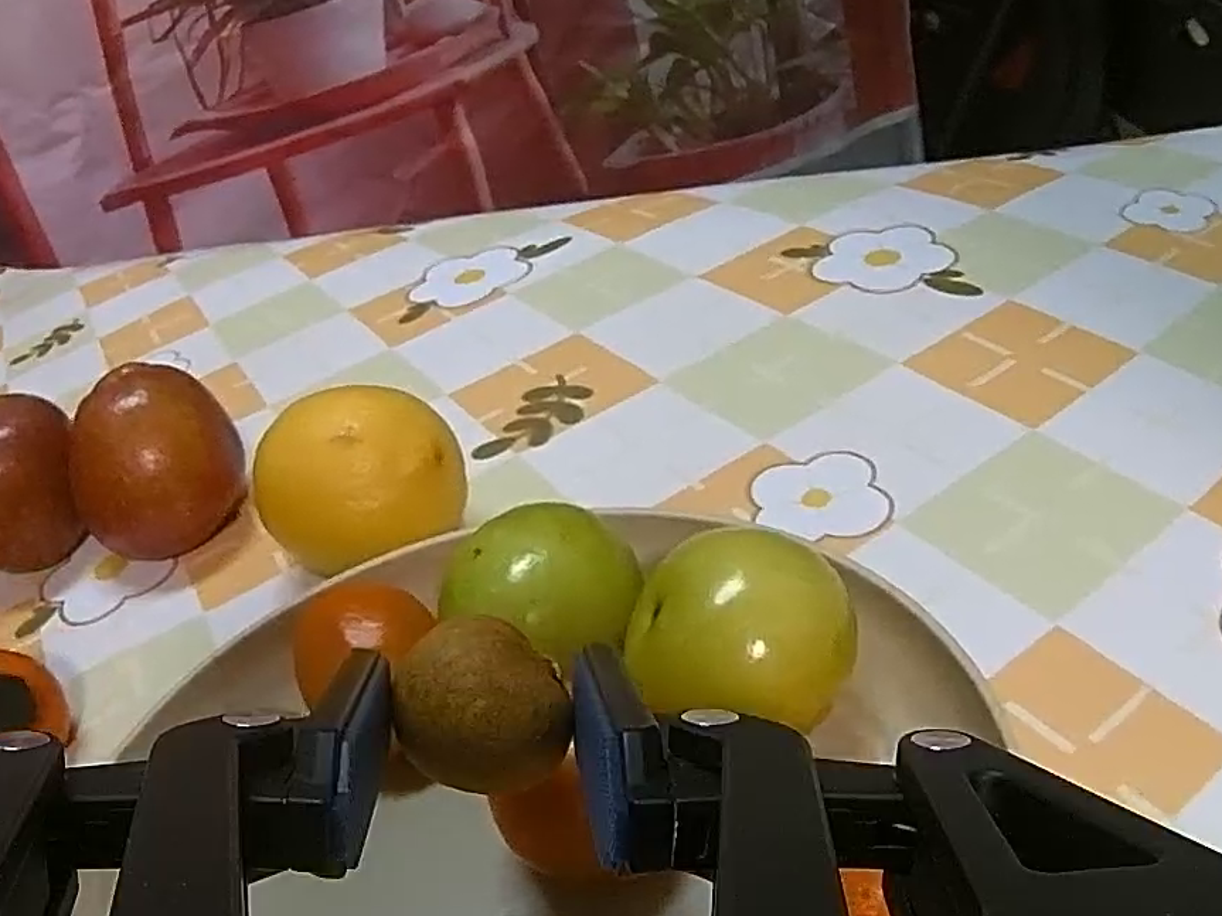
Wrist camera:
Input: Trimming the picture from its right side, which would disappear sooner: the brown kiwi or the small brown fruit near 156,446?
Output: the brown kiwi
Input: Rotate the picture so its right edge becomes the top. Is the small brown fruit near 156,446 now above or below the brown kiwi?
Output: below
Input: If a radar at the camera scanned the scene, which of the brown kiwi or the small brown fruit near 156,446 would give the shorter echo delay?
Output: the brown kiwi
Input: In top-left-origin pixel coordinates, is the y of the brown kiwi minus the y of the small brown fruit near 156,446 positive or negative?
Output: positive
